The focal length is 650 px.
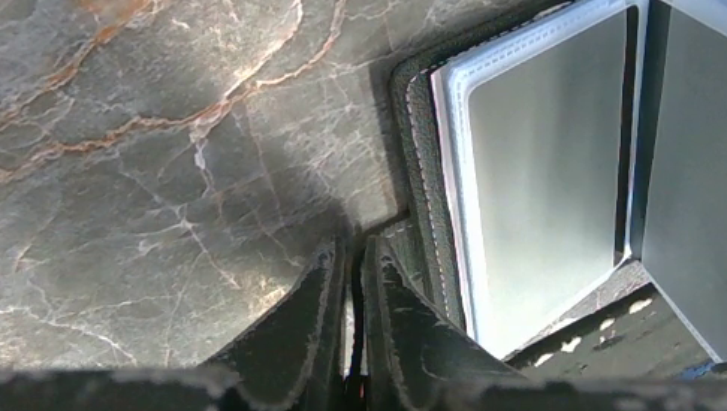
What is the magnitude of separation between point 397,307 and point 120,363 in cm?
7.0

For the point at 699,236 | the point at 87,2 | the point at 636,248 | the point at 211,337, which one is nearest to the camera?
the point at 87,2

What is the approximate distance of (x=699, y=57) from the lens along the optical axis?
0.152 meters

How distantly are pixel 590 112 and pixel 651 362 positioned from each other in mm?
144

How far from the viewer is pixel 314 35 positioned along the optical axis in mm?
124

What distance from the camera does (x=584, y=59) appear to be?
0.508 feet

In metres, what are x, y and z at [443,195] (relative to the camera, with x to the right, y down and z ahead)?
(0.019, -0.003, 0.151)

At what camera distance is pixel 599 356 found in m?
0.240

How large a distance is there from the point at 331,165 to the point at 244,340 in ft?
0.188

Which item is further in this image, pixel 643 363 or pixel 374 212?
pixel 643 363

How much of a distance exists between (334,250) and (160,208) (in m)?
0.036

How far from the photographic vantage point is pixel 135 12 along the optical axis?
0.106 metres

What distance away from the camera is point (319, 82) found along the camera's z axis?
13.0 cm

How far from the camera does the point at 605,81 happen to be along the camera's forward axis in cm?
16.3

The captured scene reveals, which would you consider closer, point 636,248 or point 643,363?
point 636,248

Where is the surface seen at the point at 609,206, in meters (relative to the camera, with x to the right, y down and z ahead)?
(0.072, 0.000, 0.190)

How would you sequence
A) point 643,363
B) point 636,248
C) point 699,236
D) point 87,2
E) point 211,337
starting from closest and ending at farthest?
point 87,2, point 211,337, point 699,236, point 636,248, point 643,363

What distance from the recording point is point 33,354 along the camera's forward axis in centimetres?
12.8

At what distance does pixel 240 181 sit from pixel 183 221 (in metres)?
0.014

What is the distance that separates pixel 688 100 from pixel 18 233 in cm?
15.3

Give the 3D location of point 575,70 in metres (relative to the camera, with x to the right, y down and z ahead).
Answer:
(0.051, -0.033, 0.155)

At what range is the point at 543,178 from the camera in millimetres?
167

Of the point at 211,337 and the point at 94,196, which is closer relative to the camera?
the point at 94,196
